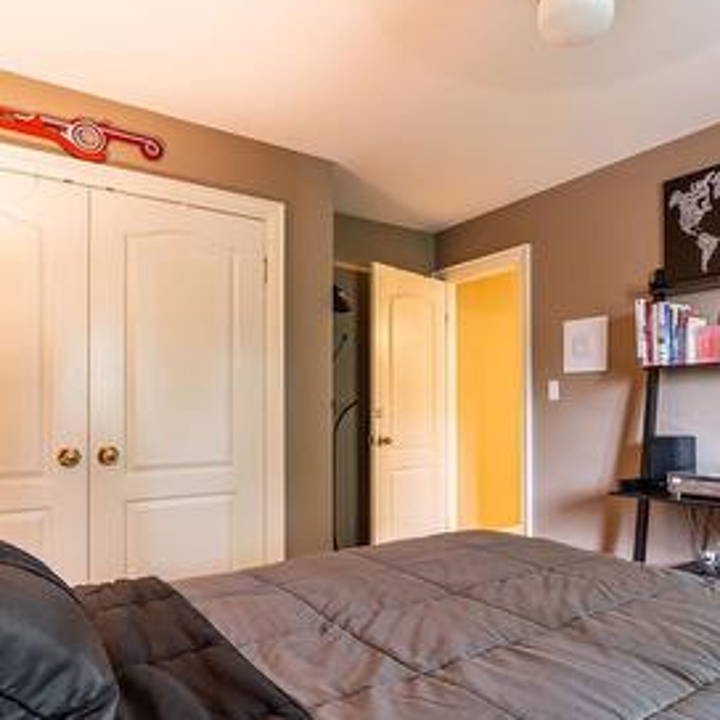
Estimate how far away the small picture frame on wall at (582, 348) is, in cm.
322.3
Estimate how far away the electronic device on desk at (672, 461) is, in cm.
272.3
